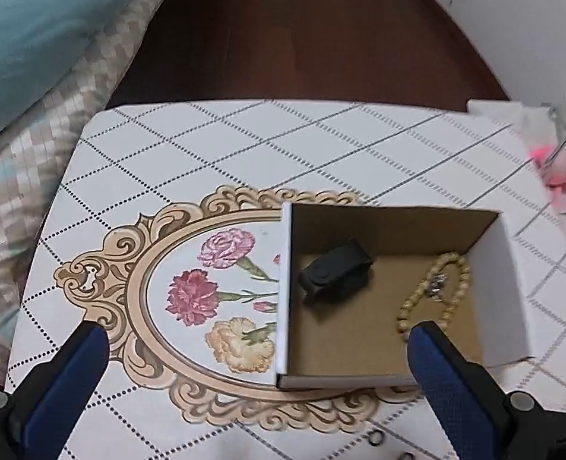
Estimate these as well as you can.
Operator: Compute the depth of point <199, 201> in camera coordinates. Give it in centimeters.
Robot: 33.0
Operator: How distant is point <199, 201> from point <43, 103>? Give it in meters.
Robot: 0.277
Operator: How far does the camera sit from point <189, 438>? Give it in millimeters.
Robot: 227
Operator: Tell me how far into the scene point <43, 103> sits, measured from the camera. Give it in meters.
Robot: 0.381
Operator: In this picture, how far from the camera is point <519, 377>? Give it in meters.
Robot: 0.251
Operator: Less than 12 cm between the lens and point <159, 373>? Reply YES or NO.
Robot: NO
